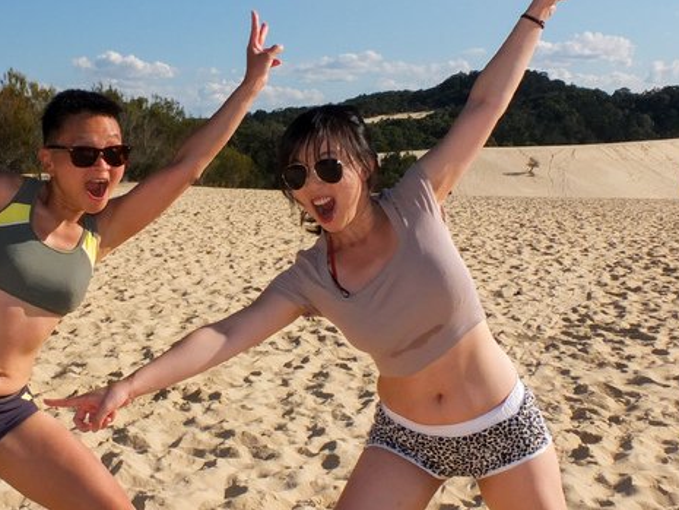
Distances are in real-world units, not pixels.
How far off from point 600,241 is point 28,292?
1669 cm

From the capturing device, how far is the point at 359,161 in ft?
8.78

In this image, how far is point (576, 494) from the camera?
488 centimetres

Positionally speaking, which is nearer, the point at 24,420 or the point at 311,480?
the point at 24,420

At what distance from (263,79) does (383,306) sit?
1.01 meters

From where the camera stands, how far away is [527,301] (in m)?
11.1

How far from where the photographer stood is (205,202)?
1081 inches

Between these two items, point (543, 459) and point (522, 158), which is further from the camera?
point (522, 158)

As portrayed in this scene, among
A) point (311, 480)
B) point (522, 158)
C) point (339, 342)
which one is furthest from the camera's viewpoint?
point (522, 158)

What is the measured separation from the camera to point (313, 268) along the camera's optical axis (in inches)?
107

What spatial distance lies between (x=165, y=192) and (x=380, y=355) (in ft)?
2.88

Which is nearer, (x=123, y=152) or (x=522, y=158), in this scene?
(x=123, y=152)

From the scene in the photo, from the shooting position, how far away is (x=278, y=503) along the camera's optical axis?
464 centimetres

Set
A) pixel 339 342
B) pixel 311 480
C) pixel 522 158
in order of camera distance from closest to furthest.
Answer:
pixel 311 480
pixel 339 342
pixel 522 158

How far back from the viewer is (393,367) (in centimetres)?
268

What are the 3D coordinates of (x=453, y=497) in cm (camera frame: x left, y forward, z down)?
(-56, 477, 121)

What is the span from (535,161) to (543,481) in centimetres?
5617

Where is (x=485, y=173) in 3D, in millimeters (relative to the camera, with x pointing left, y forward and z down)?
(-8098, 55051, -4596)

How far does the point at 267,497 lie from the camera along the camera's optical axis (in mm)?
4682

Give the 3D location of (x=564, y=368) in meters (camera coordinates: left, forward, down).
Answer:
(-1.76, 7.77, 0.91)

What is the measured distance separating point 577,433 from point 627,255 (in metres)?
10.5

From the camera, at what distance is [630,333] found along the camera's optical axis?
9172 millimetres

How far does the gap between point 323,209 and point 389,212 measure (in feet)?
0.63
